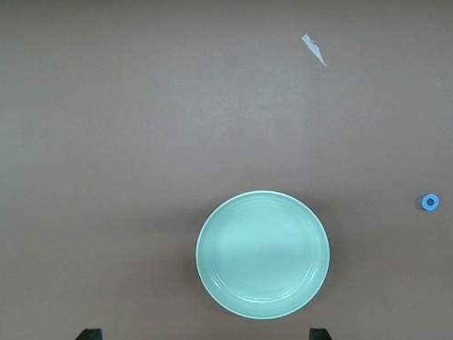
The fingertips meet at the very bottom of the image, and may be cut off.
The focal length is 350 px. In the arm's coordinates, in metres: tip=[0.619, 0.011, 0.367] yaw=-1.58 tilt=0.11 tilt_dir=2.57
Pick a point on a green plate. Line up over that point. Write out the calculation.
Green plate: at (263, 250)
Going straight down, the gripper lands at: (235, 202)
Offset right in the image ≈ 0.041 m
Offset up in the image ≈ -0.077 m
Image right, in the arm's axes = (cos(yaw), sin(yaw)) = (cos(-1.58), sin(-1.58)) = (-0.009, -1.000)
Image up, in the arm's axes = (-sin(yaw), cos(yaw)) = (1.000, -0.009)
Move = offset right × image right + offset up × image up = 0.041 × (-0.009, -1.000) + (-0.077) × (1.000, -0.009) = (-0.077, -0.040) m
Goal = tip + move = (0.619, 0.011) + (-0.077, -0.040) = (0.542, -0.029) m
Length of the move = √((-0.077)² + (-0.040)²) = 0.087 m
Lined up before moving (within 0.02 m)? 0.087 ≥ 0.02, so no
